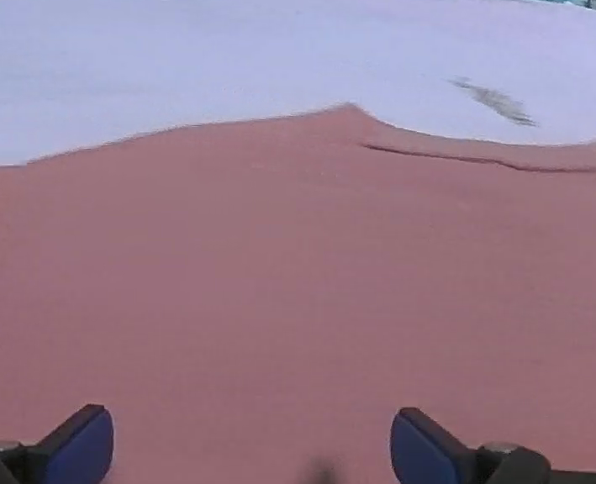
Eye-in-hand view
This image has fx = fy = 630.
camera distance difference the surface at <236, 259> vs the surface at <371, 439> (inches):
1.8
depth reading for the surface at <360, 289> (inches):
9.2
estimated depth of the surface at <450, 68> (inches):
14.7
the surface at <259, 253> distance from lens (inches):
9.5
